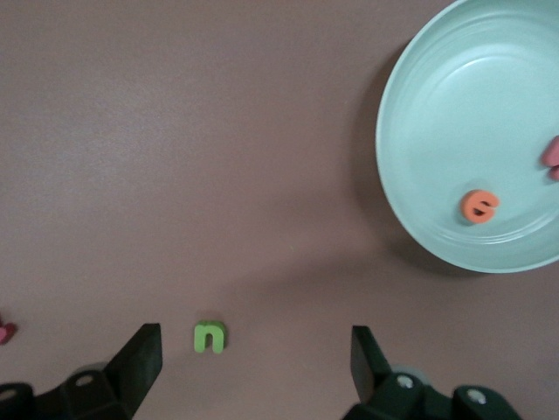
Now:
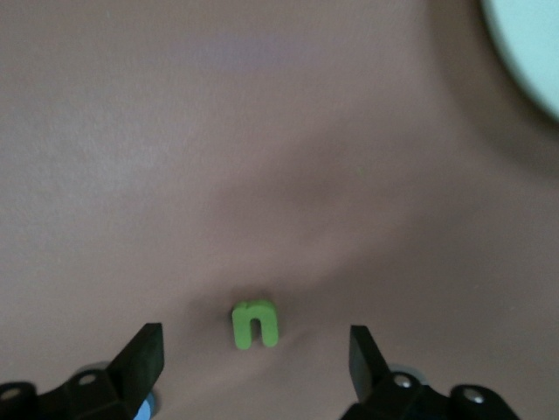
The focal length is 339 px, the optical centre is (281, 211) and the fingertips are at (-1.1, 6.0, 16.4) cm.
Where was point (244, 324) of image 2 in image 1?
[201, 336]
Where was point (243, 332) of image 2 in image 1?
[200, 342]
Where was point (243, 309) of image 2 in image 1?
[202, 326]
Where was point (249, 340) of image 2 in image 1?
[203, 347]
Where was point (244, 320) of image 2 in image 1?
[201, 334]
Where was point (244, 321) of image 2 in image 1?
[201, 334]
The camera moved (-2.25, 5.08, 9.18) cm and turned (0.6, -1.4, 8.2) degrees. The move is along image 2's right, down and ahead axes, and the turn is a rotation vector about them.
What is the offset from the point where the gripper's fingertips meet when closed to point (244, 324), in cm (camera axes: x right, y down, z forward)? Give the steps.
Same point in image 1: (201, 336)
Lens distortion: small
Without the rotation = (201, 336) rotated by (-0.6, 1.4, -8.2) degrees = (228, 349)
Parallax in y = 349 - 324 = 25 px
Pixels from centre = 349 - 211 = 138 px
Depth = (focal length · move down - pixels from centre · move ahead) / parallax = (339 · 5.08 - 138 · 9.18) / 25 = (1722.12 - 1266.84) / 25 = 455.28 / 25 = 18.2 cm
Right of the camera = (x - centre x) · depth / focal length = (244 - 281) · 18.2 / 339 = -2.0 cm
Down from the camera = (y - centre y) · depth / focal length = (324 - 211) · 18.2 / 339 = 6.1 cm
From the fingertips = (right, down, depth) - fingertips = (-2.0, 6.1, 18.2) - (-1.1, 6.0, 16.4) = (-0.9, 0.1, 1.8) cm
Between the fingers? no
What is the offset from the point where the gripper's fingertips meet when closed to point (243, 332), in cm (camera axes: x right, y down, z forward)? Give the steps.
Same point in image 1: (200, 342)
Lens distortion: small
Without the rotation = (200, 342) rotated by (-0.6, 1.4, -8.2) degrees = (228, 355)
Parallax in y = 355 - 332 = 23 px
Pixels from centre = 355 - 211 = 144 px
Depth = (focal length · move down - pixels from centre · move ahead) / parallax = (339 · 5.08 - 144 · 9.18) / 23 = (1722.12 - 1321.92) / 23 = 400.2 / 23 = 17.4 cm
Right of the camera = (x - centre x) · depth / focal length = (243 - 281) · 17.4 / 339 = -2.0 cm
Down from the camera = (y - centre y) · depth / focal length = (332 - 211) · 17.4 / 339 = 6.2 cm
From the fingertips = (right, down, depth) - fingertips = (-2.0, 6.2, 17.4) - (-1.1, 6.0, 16.4) = (-0.9, 0.2, 1.0) cm
Between the fingers? maybe
